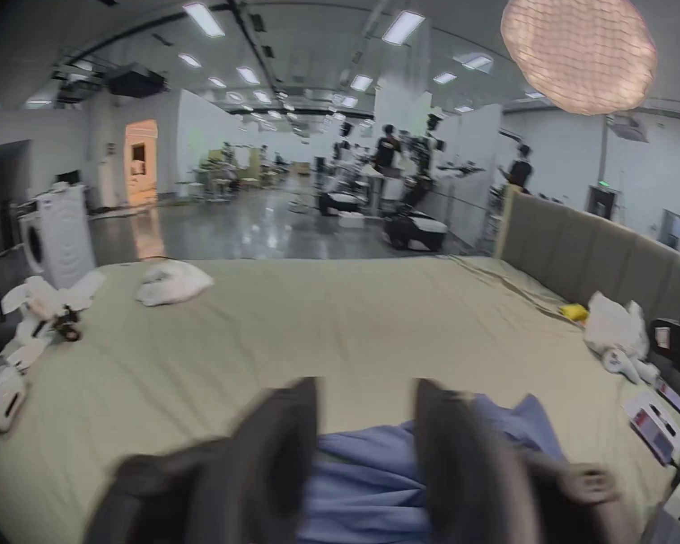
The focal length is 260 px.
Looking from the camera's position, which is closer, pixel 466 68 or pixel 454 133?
pixel 454 133

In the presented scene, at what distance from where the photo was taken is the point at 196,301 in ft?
2.146

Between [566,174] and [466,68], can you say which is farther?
[466,68]

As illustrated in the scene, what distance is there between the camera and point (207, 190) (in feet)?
17.959

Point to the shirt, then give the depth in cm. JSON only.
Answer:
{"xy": [357, 486], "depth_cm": 25.0}

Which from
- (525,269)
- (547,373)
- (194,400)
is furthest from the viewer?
(525,269)

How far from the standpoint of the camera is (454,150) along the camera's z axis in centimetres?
308.9

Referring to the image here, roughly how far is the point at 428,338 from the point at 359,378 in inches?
8.28

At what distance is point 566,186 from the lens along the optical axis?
4394mm

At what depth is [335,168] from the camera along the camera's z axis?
395.3 cm

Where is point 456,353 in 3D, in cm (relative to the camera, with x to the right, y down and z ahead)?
(25.3, 18.2, 50.2)

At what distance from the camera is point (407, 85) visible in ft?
15.532

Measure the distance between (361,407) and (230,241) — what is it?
9.794 feet

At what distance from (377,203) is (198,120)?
215.13 inches

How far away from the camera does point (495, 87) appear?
207.07 inches

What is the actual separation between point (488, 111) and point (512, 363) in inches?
118.12

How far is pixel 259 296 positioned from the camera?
2.299 feet

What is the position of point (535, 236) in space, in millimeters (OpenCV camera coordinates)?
(831, -157, 867)
